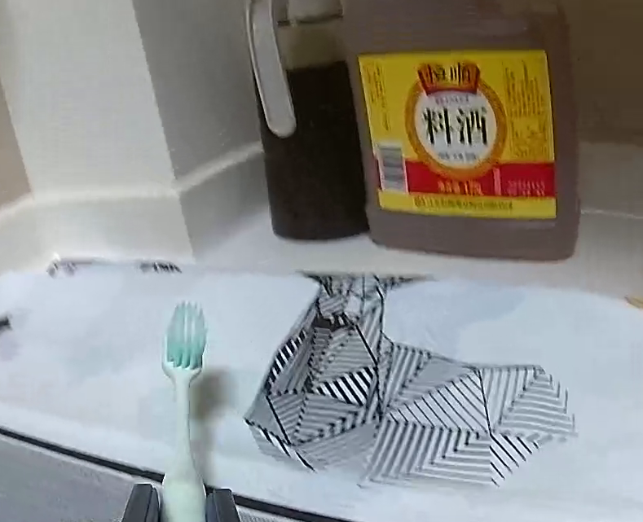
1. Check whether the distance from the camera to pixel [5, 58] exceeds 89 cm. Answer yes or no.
No
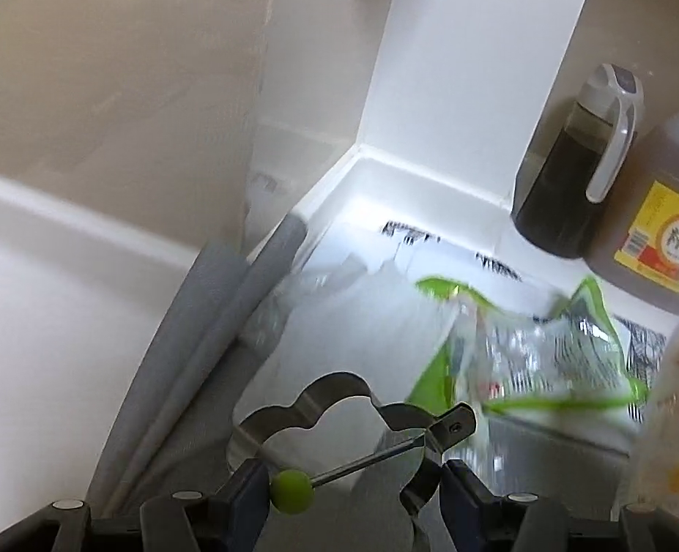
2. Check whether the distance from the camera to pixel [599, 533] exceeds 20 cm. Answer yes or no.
No
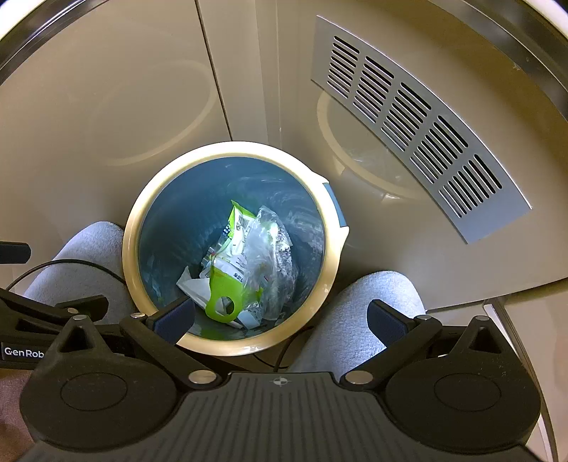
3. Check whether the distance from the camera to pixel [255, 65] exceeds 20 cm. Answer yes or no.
Yes
